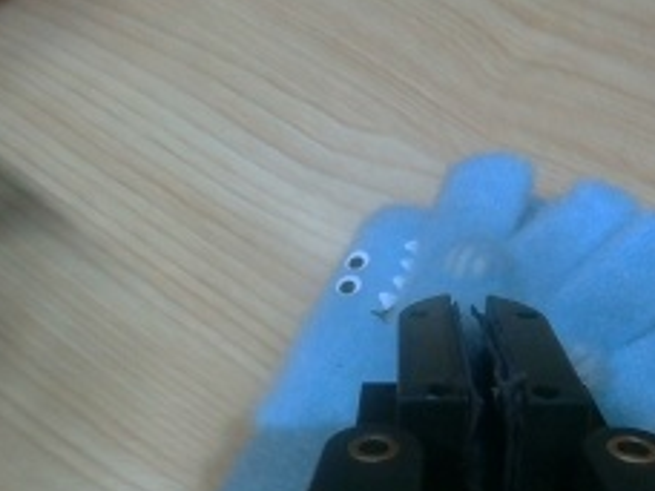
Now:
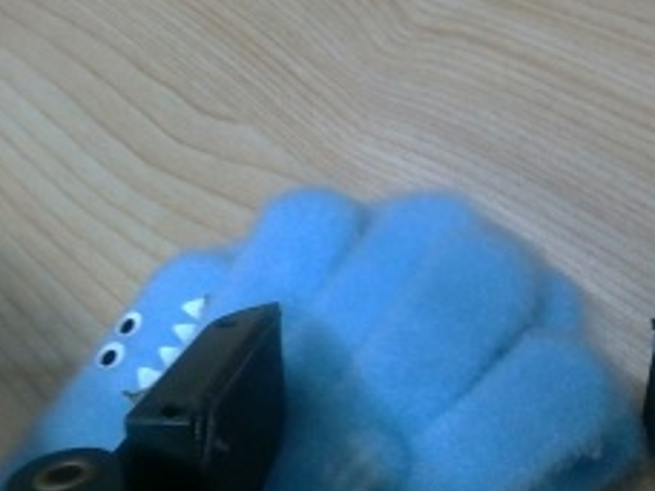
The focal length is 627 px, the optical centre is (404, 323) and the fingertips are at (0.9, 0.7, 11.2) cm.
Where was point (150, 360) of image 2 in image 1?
[387, 287]
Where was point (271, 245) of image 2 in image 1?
[465, 196]
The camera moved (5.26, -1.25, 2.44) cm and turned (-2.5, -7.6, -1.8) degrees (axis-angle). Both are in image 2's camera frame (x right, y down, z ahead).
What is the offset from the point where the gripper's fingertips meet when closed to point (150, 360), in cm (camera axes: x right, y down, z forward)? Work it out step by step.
Match in image 1: (387, 287)
Lens distortion: small
With the camera's turn undone = (387, 287) rotated by (2.5, 7.6, 1.8) degrees = (472, 260)
Disparity in x = 472 - 150 = 322 px
Pixels from centre = 472 - 404 = 68 px
Depth = (focal length × move right - pixels from centre × move ahead) / disparity = (627 × 5.26 - 68 × 2.44) / 322 = (3298.02 - 165.92) / 322 = 3132.1 / 322 = 9.7 cm
Right of the camera = (x - centre x) × depth / focal length = (150 - 404) × 9.7 / 627 = -3.9 cm
Down from the camera = (y - centre y) × depth / focal length = (360 - 323) × 9.7 / 627 = 0.6 cm
From the fingertips = (right, down, depth) - fingertips = (-3.9, 0.6, 9.7) - (0.9, 0.7, 11.2) = (-4.8, -0.1, -1.5) cm
If I closed now, would that point be between the fingertips? maybe
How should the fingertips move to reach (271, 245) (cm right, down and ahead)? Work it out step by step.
Match in image 1: (465, 196)
Lens distortion: small
With the camera's turn undone = (465, 196) rotated by (2.5, 7.6, 1.8) degrees = (556, 167)
Disparity in x = 556 - 271 = 285 px
Pixels from centre = 556 - 404 = 152 px
Depth = (focal length × move right - pixels from centre × move ahead) / disparity = (627 × 5.26 - 152 × 2.44) / 285 = (3298.02 - 370.88) / 285 = 2927.14 / 285 = 10.3 cm
Right of the camera = (x - centre x) × depth / focal length = (271 - 404) × 10.3 / 627 = -2.2 cm
Down from the camera = (y - centre y) × depth / focal length = (245 - 323) × 10.3 / 627 = -1.3 cm
From the fingertips = (right, down, depth) - fingertips = (-2.2, -1.3, 10.3) - (0.9, 0.7, 11.2) = (-3.1, -2.0, -0.9) cm
If I closed now, would that point be between the fingertips? no
